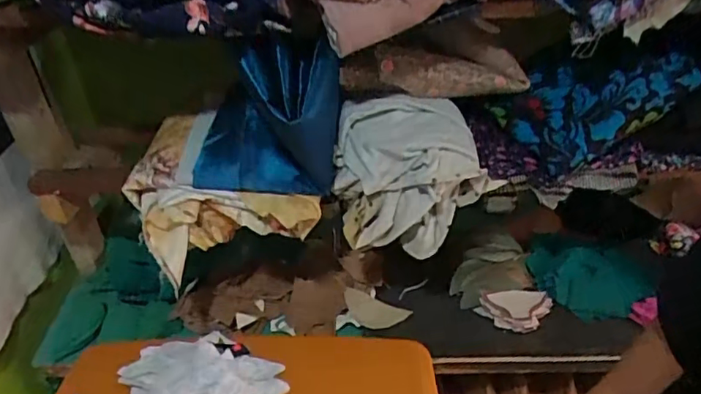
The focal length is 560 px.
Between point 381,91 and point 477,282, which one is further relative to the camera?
point 477,282

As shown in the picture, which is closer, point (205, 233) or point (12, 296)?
point (205, 233)

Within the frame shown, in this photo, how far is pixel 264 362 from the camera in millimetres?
716

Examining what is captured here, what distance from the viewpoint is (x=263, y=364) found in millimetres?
713

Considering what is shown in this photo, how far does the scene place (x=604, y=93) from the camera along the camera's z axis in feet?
2.306

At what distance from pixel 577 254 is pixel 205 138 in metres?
0.642

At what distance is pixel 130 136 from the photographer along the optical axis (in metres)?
0.956

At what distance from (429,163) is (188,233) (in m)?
0.326

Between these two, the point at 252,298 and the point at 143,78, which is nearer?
the point at 143,78

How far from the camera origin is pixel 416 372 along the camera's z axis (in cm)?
70.7

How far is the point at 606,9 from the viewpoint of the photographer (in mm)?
607

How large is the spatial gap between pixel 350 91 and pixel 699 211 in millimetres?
747

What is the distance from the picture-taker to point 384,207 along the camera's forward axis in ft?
2.374

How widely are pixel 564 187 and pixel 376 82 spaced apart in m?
0.282

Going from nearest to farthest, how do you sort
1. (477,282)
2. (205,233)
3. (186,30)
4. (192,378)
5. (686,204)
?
(186,30), (192,378), (205,233), (477,282), (686,204)

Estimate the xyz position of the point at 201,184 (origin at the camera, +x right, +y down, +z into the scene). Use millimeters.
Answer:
(-189, -16, 706)

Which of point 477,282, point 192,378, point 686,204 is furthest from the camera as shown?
point 686,204

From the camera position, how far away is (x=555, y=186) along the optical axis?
72.1 cm

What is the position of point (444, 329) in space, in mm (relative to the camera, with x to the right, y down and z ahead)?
(150, 212, 887)

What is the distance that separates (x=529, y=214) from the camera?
1075 millimetres

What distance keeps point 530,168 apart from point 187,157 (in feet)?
1.464

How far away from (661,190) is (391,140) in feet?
2.102

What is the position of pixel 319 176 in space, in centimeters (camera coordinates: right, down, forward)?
(-4.1, -2.7, 72.4)
